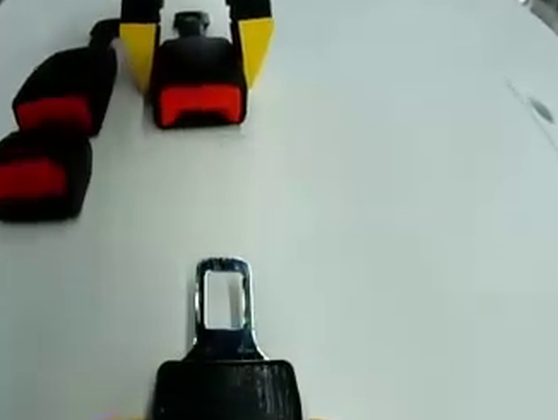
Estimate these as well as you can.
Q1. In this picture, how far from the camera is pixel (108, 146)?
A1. 19.1cm

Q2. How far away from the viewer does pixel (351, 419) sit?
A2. 13.4cm

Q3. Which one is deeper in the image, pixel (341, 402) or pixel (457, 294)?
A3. pixel (457, 294)

